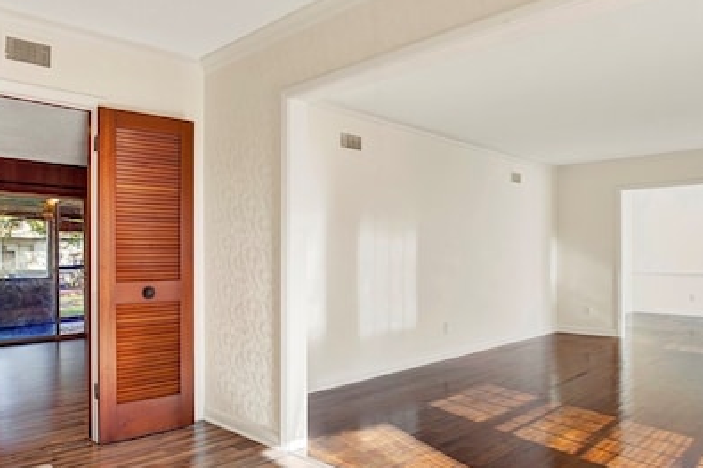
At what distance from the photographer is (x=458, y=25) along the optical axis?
8.36 feet

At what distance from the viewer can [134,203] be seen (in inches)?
141

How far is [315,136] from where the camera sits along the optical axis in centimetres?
501

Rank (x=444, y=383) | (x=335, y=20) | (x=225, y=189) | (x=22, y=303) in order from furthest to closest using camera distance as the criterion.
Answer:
1. (x=22, y=303)
2. (x=444, y=383)
3. (x=225, y=189)
4. (x=335, y=20)

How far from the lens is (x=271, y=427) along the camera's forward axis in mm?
3416

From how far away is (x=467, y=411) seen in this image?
170 inches

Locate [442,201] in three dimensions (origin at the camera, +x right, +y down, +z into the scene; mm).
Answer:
(1077, -375, 6521)

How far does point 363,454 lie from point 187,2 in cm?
297

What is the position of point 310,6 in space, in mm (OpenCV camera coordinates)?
(-252, -1345, 3210)

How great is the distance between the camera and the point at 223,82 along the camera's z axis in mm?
3919

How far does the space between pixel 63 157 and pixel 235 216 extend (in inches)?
189

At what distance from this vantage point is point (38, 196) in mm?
7849

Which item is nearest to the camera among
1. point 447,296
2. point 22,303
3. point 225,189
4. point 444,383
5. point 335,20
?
point 335,20

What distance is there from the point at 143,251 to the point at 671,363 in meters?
5.95

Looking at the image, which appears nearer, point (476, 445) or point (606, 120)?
point (476, 445)

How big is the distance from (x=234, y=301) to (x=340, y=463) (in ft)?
4.38

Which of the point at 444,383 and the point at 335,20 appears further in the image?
the point at 444,383

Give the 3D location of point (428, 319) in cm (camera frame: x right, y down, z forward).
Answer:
(87, 100, 619)

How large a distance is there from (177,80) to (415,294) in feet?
11.2

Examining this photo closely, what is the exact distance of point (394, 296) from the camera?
5743 mm

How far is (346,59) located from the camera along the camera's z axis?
121 inches

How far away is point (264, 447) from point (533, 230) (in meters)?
6.30

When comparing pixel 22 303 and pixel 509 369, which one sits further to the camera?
pixel 22 303
